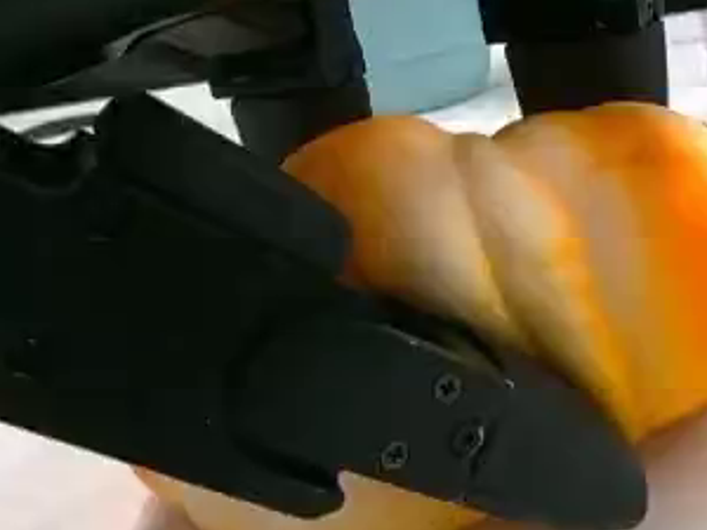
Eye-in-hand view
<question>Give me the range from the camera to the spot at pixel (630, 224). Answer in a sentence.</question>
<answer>The image puts the spot at pixel (630, 224) at a depth of 11.8 centimeters.</answer>
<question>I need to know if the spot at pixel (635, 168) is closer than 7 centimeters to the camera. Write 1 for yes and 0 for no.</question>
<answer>0</answer>
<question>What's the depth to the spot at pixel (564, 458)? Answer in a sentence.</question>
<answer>Judging by eye, the spot at pixel (564, 458) is 10.6 centimeters from the camera.</answer>
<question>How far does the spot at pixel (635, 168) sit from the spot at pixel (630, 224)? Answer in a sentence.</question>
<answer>The distance from the spot at pixel (630, 224) to the spot at pixel (635, 168) is 0.8 centimeters.</answer>
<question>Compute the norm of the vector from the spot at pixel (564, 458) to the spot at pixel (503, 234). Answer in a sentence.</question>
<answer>The spot at pixel (564, 458) and the spot at pixel (503, 234) sit about 2.8 centimeters from each other.</answer>
